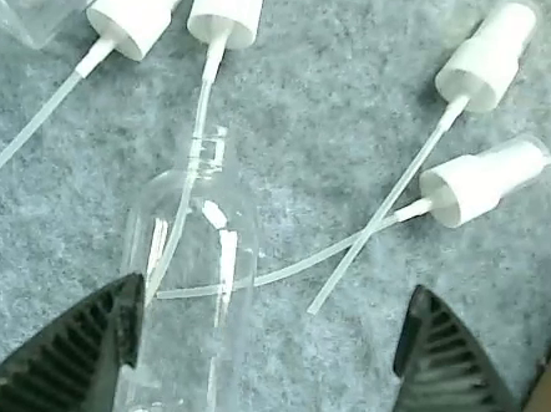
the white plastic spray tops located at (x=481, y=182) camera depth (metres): 0.197
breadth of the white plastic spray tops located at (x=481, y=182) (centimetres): 1.9
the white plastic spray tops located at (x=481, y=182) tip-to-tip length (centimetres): 4.8
